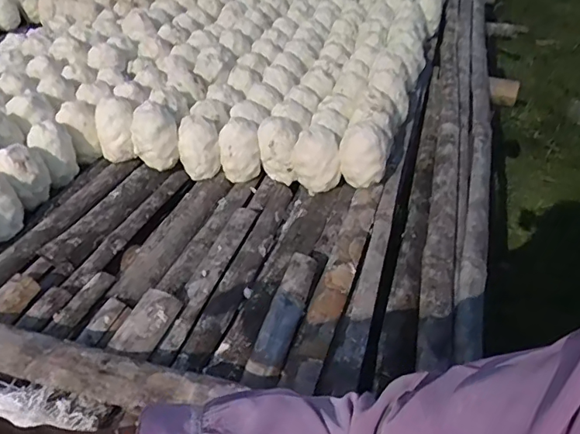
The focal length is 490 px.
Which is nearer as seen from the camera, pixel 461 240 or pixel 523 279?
pixel 461 240

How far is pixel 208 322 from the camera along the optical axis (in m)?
0.639

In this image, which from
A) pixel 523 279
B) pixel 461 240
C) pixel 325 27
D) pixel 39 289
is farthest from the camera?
pixel 523 279

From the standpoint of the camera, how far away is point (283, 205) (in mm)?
827

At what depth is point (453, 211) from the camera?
2.596ft

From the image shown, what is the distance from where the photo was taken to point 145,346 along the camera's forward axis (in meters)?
0.593

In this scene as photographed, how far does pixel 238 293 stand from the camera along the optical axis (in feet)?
2.253

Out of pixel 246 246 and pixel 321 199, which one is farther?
pixel 321 199

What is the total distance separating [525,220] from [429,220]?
3.570 feet

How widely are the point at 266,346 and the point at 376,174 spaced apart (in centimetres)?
36.0

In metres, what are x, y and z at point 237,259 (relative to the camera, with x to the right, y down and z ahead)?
(-0.077, 0.062, 0.723)

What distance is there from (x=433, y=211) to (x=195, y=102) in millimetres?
491

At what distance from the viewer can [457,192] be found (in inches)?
33.21

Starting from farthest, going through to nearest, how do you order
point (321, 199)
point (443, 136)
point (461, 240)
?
point (443, 136) → point (321, 199) → point (461, 240)

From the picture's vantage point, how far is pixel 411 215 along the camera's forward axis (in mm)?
815

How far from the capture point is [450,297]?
659 millimetres

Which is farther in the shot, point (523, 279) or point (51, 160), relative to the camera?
point (523, 279)

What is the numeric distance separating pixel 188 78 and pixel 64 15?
1.660 feet

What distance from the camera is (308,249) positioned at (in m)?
0.758

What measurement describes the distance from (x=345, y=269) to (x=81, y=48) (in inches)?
29.52

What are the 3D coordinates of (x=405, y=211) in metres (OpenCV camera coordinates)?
(0.193, -0.008, 0.820)

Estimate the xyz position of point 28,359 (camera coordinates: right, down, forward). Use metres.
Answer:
(-0.297, 0.162, 0.557)

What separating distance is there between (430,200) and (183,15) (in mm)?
783
